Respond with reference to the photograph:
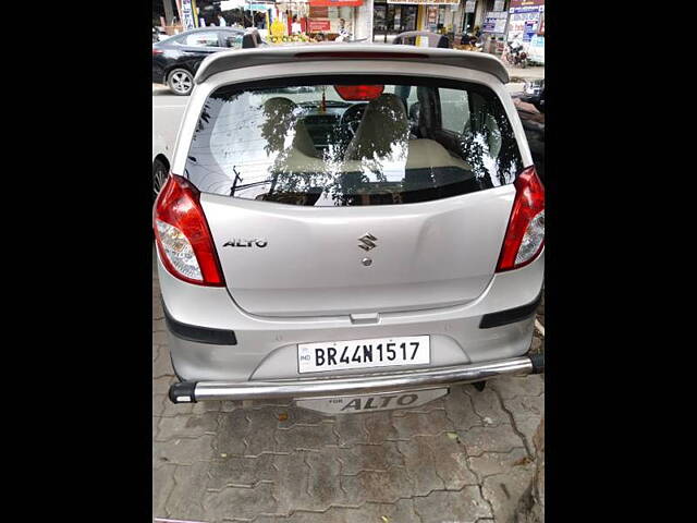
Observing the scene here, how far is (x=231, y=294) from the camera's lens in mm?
1684

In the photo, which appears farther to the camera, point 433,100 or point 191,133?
point 433,100

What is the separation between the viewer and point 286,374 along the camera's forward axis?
5.68 ft

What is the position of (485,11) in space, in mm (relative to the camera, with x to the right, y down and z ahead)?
(5075, -9281, 16391)

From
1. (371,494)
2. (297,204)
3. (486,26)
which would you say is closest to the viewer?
(297,204)

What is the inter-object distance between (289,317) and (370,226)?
48cm

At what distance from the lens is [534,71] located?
233 inches

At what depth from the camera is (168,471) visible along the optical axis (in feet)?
6.79

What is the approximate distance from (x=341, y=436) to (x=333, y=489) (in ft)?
1.02

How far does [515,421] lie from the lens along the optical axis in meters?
2.36

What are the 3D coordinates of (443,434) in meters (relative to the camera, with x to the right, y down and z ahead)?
(0.49, 0.89, 2.27)

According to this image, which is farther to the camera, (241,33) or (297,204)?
(241,33)

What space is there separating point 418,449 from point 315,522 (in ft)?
2.01

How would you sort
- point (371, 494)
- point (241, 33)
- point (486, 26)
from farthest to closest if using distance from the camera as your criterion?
1. point (486, 26)
2. point (241, 33)
3. point (371, 494)

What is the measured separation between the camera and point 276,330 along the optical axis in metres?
1.70

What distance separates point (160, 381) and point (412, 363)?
5.46 feet

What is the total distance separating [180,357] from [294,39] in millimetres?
15322

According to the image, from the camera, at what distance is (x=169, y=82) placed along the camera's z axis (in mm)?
11430

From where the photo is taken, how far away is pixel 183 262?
1.68 m

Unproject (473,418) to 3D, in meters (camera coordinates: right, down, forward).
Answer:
(0.67, 0.85, 2.38)

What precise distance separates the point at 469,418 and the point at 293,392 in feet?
3.86

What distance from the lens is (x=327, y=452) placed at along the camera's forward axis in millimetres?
2160

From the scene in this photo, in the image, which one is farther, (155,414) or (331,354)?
(155,414)
